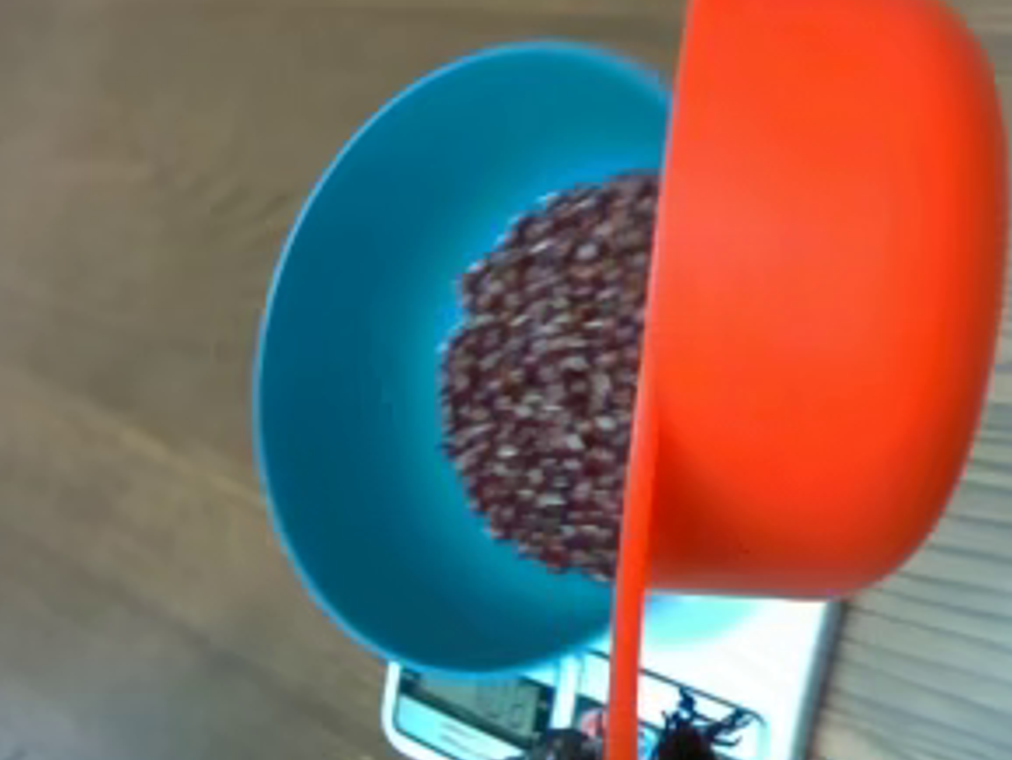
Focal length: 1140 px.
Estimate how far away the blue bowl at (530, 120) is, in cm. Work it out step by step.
Real size: about 16.5 cm
Edges: (411, 664), (482, 55)
Size in the image = sqrt((482 - 411)^2 + (664 - 55)^2) = 613 px
Depth = focal length * real size / size in the image = 1140 * 16.5 / 613 = 30.7 cm
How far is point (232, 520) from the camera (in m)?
0.484
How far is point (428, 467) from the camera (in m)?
0.364
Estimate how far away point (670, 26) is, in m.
0.409
